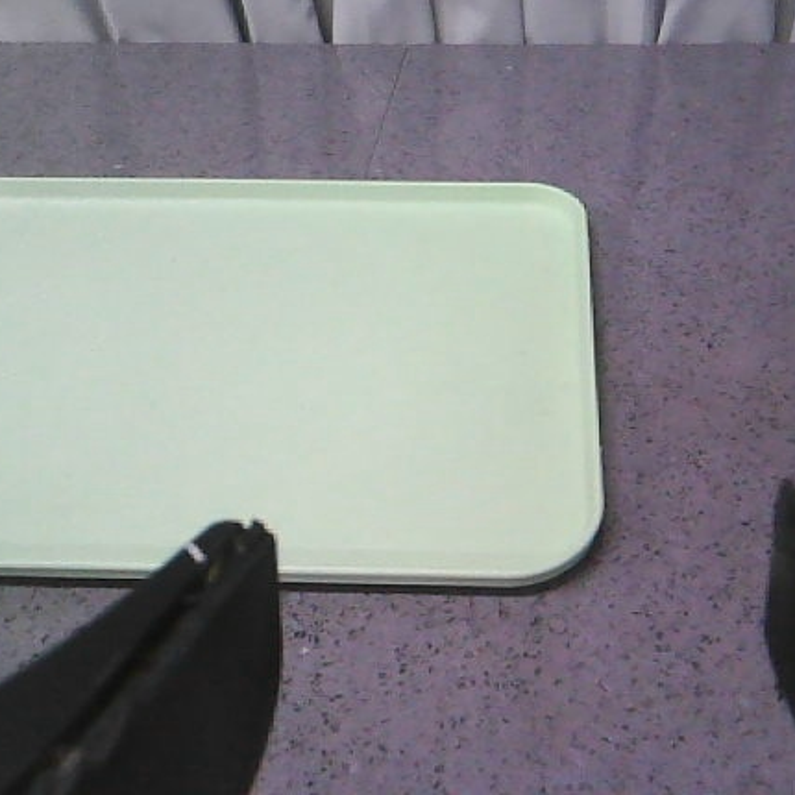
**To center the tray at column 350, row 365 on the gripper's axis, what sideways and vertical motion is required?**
Left 7.3 cm, down 8.9 cm.

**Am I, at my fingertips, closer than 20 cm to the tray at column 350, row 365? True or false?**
False.

